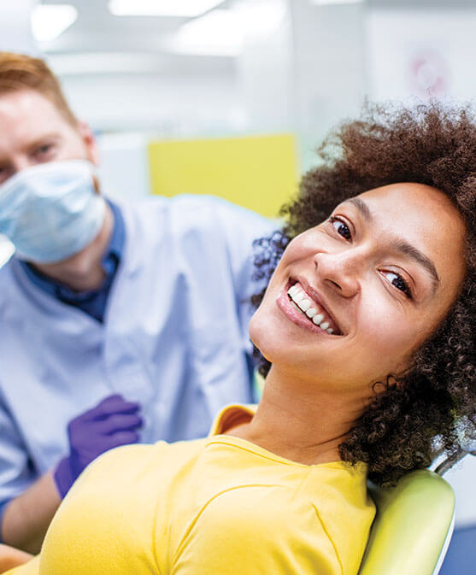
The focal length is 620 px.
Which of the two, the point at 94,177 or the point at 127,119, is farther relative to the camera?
the point at 127,119

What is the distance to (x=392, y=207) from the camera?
0.90 metres

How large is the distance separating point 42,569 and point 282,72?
2645 millimetres

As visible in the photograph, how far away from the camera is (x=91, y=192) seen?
59.0 inches

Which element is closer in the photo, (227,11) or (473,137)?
(473,137)

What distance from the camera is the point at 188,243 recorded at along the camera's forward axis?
61.7 inches

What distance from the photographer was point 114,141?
227 cm

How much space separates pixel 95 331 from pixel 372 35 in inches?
96.2

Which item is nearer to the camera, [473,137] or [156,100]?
[473,137]

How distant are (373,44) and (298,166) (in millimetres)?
1170

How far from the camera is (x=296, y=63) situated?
9.64ft

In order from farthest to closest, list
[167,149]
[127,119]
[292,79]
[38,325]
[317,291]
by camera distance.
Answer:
1. [127,119]
2. [292,79]
3. [167,149]
4. [38,325]
5. [317,291]

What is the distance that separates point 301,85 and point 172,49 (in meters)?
3.93

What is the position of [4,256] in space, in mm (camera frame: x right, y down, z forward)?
(-579, -76, 1536)

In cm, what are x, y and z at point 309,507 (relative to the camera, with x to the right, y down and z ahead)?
(9, 28, 79)

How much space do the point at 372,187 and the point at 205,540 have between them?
65 cm

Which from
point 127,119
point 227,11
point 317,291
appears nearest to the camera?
point 317,291

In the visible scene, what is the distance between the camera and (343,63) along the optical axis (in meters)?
3.09

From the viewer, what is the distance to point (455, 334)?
2.86 ft

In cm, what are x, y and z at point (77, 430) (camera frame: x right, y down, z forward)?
(-33, 30, 129)

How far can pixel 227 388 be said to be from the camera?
146cm

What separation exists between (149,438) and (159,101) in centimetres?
664

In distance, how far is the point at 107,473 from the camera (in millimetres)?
948
